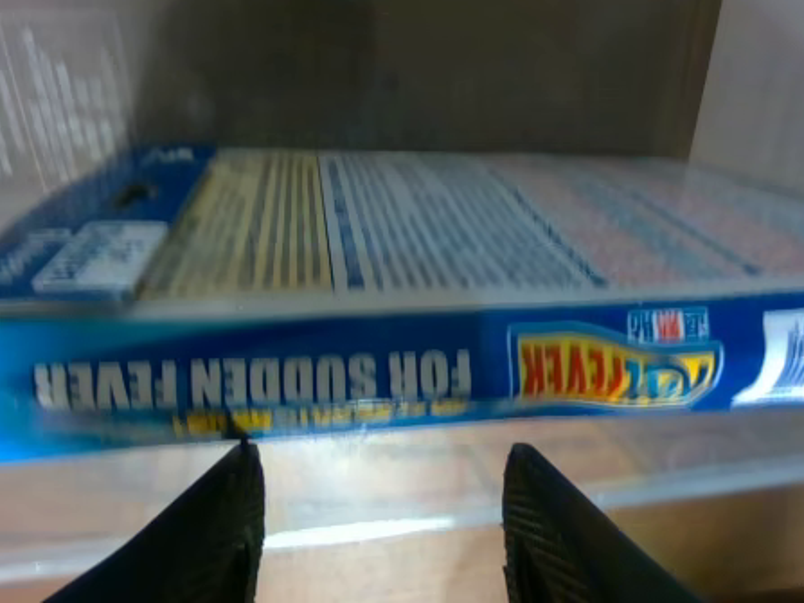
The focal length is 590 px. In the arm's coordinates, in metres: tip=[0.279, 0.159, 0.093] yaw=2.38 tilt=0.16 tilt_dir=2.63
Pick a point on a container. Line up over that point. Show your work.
Container: at (6, 62)
Going straight down, the gripper lands at: (335, 261)
Offset right in the image ≈ -0.086 m
Offset up in the image ≈ 0.061 m
Image right, in the arm's axes = (cos(yaw), sin(yaw)) = (cos(2.38), sin(2.38)) = (-0.724, 0.690)
Image up, in the arm's axes = (-sin(yaw), cos(yaw)) = (-0.690, -0.724)
Move = offset right × image right + offset up × image up = -0.086 × (-0.724, 0.690) + 0.061 × (-0.690, -0.724) = (0.020, -0.104) m
New position = tip + move = (0.279, 0.159) + (0.020, -0.104) = (0.299, 0.055) m
Length of the move = √(0.020² + (-0.104)²) = 0.106 m
Lined up before moving (within 0.02 m)? 0.106 ≥ 0.02, so no
